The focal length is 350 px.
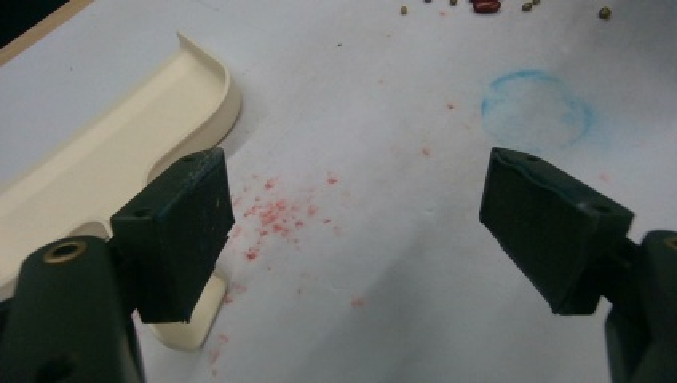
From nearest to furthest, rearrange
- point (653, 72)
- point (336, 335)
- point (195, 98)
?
1. point (336, 335)
2. point (653, 72)
3. point (195, 98)

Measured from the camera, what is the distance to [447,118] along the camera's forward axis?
16.8 cm

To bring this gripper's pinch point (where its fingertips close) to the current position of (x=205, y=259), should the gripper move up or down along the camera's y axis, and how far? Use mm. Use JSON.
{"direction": "down", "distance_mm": 21}

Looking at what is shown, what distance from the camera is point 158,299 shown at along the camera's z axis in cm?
7.3

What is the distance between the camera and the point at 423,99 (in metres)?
0.18

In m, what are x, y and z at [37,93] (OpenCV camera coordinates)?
(-0.237, -0.078, 0.271)

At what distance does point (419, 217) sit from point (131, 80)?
0.753ft

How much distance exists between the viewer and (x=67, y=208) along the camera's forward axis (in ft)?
0.65

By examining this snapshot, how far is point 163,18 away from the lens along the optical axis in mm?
283

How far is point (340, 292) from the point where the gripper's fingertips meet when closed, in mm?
55

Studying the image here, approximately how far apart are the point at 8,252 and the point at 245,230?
0.14m

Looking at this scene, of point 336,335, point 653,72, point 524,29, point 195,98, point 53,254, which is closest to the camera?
point 53,254

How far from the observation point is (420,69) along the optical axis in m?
0.19

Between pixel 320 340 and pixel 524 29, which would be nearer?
pixel 320 340

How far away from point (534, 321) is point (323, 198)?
96 millimetres

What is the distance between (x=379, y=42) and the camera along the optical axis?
0.674 ft

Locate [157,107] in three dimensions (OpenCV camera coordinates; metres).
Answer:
(-0.117, -0.054, 0.222)

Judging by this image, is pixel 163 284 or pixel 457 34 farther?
pixel 457 34

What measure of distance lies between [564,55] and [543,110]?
3.7cm

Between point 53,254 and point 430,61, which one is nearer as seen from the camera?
point 53,254

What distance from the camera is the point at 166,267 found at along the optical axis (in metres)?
0.07

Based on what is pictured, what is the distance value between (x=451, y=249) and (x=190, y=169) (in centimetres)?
10.0

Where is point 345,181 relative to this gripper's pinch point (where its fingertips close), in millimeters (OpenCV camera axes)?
(-1, 0, 56)

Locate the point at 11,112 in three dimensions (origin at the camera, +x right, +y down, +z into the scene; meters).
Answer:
(-0.251, -0.061, 0.265)

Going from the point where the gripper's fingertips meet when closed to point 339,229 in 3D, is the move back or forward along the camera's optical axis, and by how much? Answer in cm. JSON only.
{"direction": "forward", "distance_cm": 4.5}

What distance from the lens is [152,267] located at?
7.1 cm

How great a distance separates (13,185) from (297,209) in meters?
0.19
